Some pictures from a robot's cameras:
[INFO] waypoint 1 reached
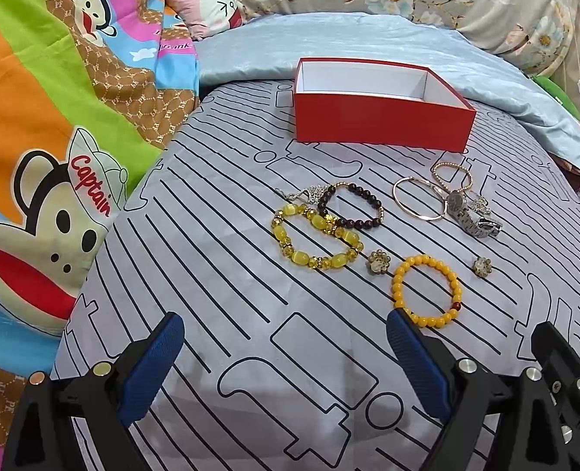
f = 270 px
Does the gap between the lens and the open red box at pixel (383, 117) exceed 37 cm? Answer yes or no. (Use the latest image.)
No
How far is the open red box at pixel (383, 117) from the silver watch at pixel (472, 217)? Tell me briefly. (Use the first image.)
About 14.9 cm apart.
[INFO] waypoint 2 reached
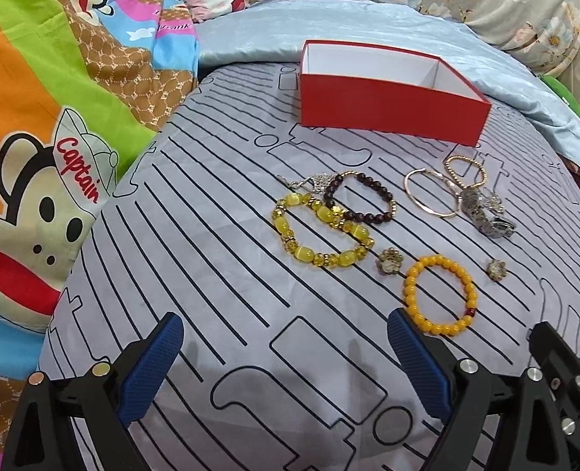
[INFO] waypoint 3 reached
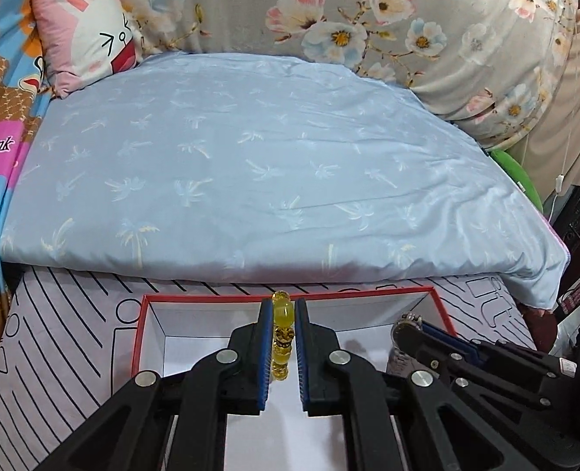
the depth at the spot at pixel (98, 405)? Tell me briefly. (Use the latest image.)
That's 13.2 cm.
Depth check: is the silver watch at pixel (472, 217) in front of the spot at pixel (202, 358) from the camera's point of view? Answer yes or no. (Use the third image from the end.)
No
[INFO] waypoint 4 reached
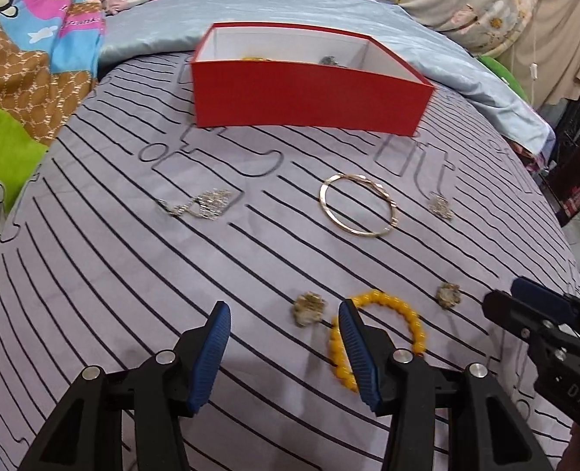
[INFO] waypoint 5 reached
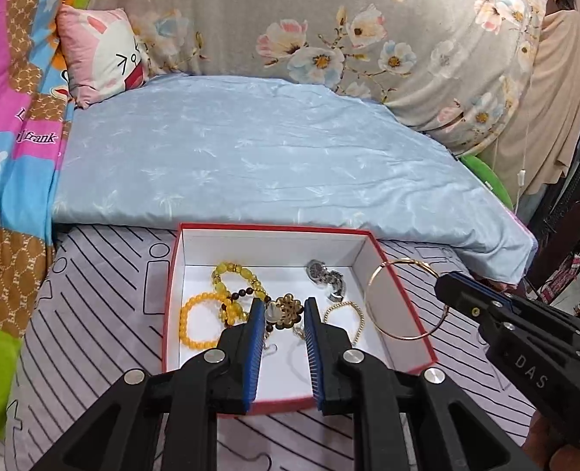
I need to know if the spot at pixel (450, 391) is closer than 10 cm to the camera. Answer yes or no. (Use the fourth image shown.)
Yes
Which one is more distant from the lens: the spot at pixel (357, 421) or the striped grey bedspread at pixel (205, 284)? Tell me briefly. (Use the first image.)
The striped grey bedspread at pixel (205, 284), it's more distant.
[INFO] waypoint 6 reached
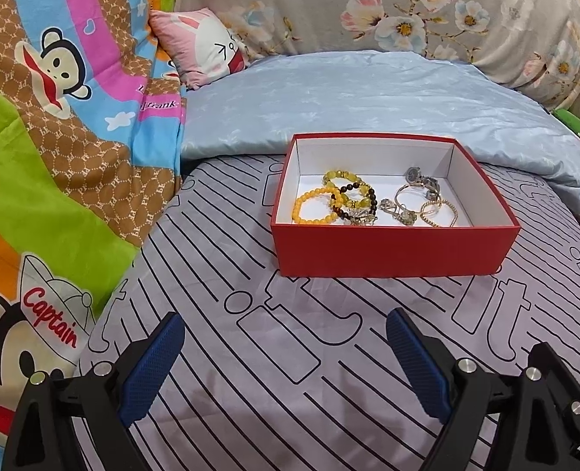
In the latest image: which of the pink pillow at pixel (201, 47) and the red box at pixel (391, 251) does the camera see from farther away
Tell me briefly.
The pink pillow is farther.
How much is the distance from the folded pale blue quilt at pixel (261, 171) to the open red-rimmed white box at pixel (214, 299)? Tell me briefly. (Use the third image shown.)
The distance is about 19.4 cm.
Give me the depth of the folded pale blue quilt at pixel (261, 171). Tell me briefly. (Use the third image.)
About 31.7 cm from the camera.
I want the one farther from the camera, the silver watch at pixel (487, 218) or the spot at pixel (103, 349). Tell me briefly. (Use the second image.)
The silver watch at pixel (487, 218), by depth.
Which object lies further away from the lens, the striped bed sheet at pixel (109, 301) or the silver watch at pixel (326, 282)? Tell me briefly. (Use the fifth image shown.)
The silver watch is further.
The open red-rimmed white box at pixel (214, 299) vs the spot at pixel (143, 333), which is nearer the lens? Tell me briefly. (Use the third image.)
The spot at pixel (143, 333) is the nearer one.
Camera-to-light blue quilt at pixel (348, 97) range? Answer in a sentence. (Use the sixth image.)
The light blue quilt at pixel (348, 97) sits about 52.2 cm away.
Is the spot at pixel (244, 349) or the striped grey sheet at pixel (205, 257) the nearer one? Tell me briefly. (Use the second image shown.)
The spot at pixel (244, 349) is nearer the lens.
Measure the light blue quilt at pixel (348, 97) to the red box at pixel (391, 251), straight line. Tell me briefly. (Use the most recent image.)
It's about 44.6 cm.
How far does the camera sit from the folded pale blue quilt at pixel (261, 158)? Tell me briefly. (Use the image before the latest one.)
Looks like 47.1 cm.
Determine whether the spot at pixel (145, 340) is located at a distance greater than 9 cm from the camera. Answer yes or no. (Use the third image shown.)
Yes
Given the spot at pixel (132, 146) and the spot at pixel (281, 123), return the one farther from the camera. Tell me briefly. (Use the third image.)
The spot at pixel (281, 123), I'd say.
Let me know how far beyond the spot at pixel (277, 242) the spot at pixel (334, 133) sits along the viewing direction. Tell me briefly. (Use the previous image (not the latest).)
Close to 38.2 cm.
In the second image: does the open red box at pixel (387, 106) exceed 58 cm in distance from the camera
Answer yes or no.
No
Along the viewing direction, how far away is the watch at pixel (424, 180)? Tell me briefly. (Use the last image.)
I'd say 32.2 cm.
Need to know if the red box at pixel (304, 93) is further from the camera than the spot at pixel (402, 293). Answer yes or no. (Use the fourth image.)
Yes
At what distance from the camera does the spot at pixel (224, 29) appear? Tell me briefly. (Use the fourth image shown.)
Its depth is about 27.4 cm.
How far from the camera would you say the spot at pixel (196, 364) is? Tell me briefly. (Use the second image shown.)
14.7 cm from the camera.
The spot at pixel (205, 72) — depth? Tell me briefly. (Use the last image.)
That's 74.9 cm.
